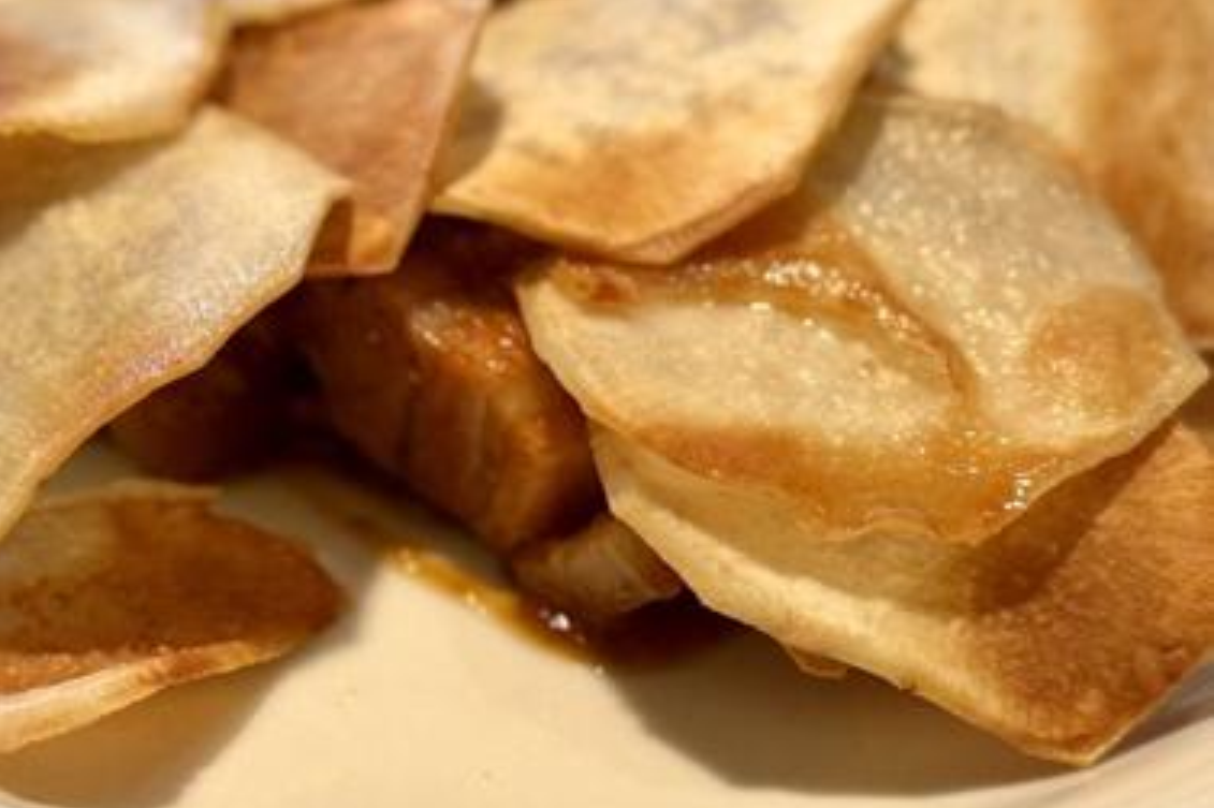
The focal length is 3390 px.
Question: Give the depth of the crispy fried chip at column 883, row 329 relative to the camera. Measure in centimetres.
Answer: 35.3 cm

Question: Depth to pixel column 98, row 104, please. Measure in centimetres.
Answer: 36.9 cm

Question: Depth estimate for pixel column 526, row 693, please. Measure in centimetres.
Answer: 35.9 cm

